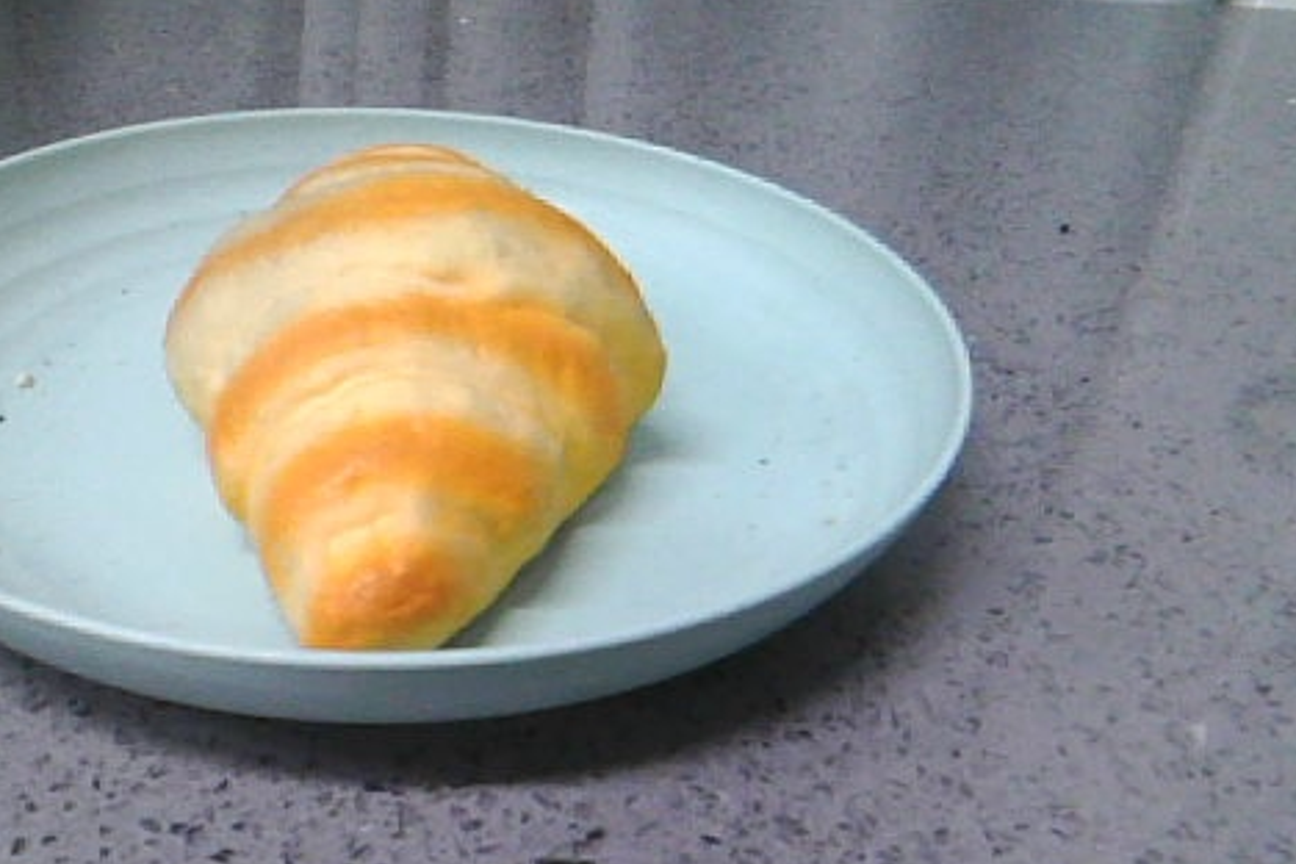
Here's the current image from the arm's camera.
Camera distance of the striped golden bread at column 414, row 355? The depth is 21.0 centimeters.
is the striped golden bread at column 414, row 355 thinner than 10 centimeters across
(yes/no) Yes.
